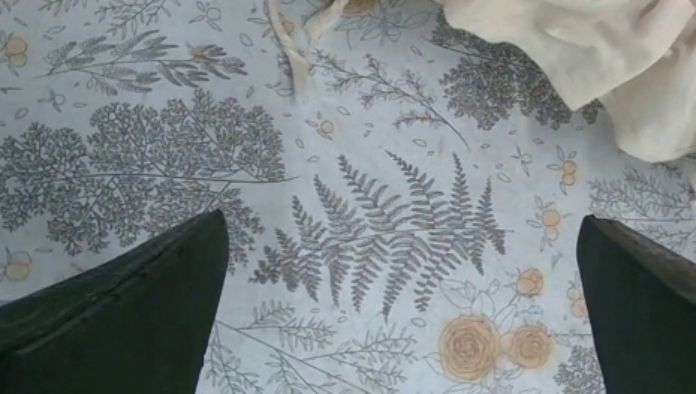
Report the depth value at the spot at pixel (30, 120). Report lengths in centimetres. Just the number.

36.2

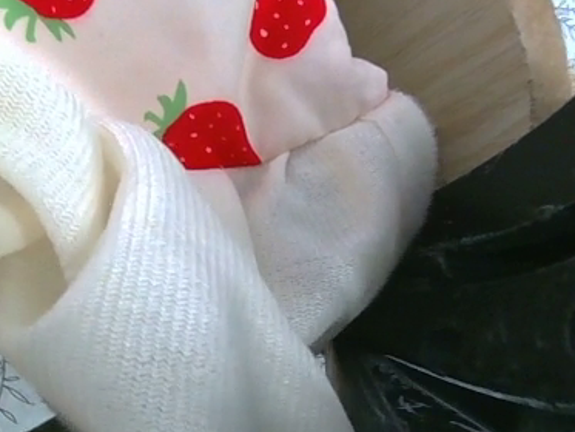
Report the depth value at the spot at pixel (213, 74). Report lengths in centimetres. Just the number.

10.5

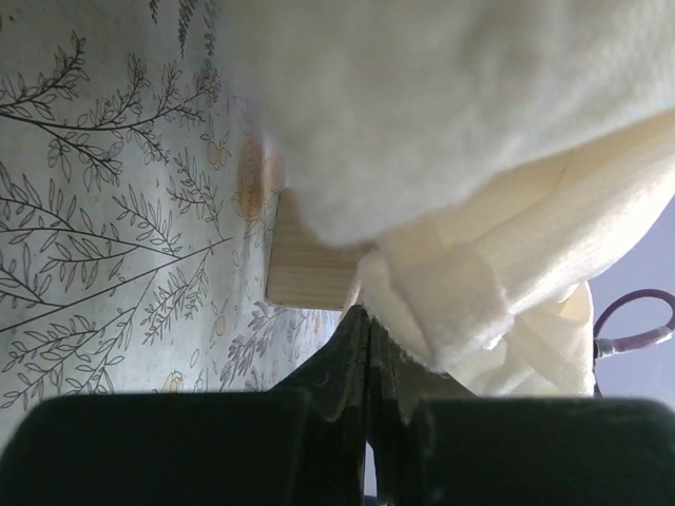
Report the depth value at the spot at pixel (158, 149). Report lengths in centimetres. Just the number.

15.6

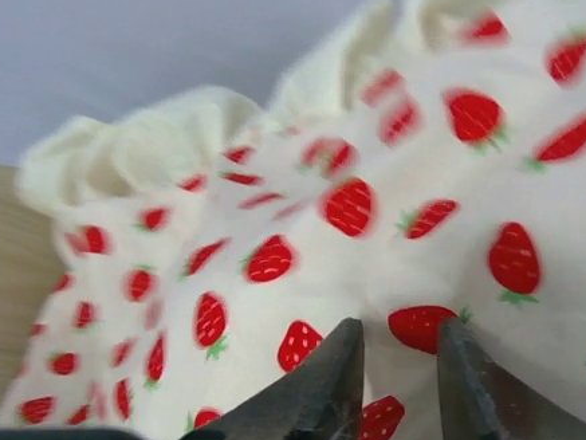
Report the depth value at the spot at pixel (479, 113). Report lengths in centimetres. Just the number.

15.9

